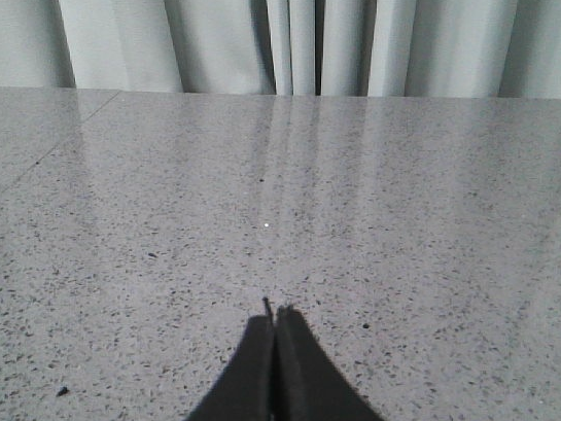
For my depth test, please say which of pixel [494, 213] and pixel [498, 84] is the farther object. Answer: pixel [498, 84]
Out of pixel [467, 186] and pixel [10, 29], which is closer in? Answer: pixel [467, 186]
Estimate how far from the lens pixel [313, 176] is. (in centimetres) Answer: 39.0
